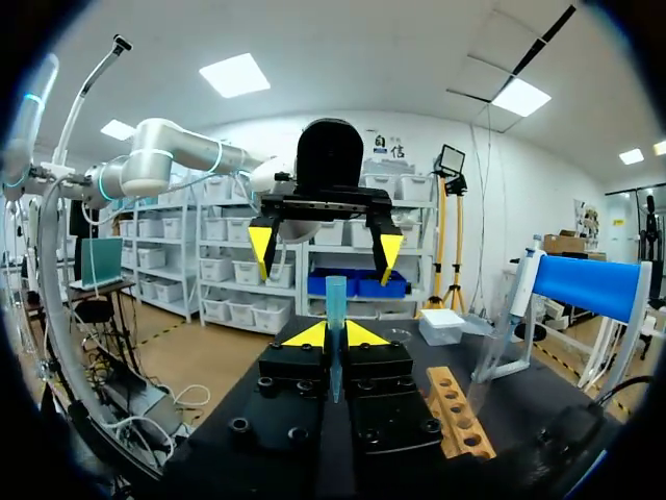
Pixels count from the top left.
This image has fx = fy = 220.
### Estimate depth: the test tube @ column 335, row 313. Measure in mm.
110 mm

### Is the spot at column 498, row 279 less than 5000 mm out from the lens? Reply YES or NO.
YES

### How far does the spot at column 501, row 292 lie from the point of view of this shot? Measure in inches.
86.9 in

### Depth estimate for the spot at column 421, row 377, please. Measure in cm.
37.1 cm

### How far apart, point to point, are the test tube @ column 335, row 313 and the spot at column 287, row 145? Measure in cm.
267.5 cm

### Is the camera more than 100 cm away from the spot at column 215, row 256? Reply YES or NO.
YES

